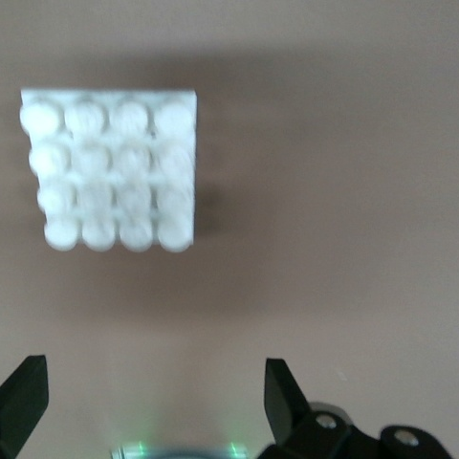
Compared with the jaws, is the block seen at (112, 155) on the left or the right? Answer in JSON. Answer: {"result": "left"}
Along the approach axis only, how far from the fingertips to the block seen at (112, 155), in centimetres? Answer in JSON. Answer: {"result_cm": 13.2}
